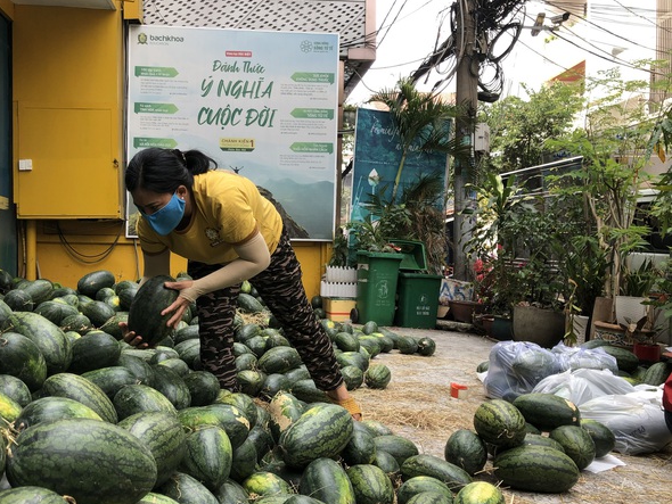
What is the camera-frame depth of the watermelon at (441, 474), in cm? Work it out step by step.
Edges: (401, 464), (472, 479)
Real size across the view ≈ 33.6 cm
Size in pixels = √((472 - 401)² + (479 - 464)²) = 73 px
Focal length ≈ 620 px
Distance = focal length × real size / size in pixels = 620 × 33.6 / 73 = 285.4 cm
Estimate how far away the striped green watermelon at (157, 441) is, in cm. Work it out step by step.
Edges: (130, 416), (167, 480)
Real size across the view ≈ 22.9 cm
Size in pixels = √((167 - 130)² + (480 - 416)²) = 74 px
Distance = focal length × real size / size in pixels = 620 × 22.9 / 74 = 191.9 cm
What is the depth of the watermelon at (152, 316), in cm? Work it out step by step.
Edges: (165, 275), (147, 346)
Real size across the view ≈ 36.1 cm
Size in pixels = √((165 - 147)² + (346 - 275)²) = 73 px
Distance = focal length × real size / size in pixels = 620 × 36.1 / 73 = 306.6 cm
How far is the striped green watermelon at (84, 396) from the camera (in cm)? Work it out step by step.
Edges: (43, 384), (117, 414)
Real size across the view ≈ 28.1 cm
Size in pixels = √((117 - 43)² + (414 - 384)²) = 80 px
Distance = focal length × real size / size in pixels = 620 × 28.1 / 80 = 217.8 cm
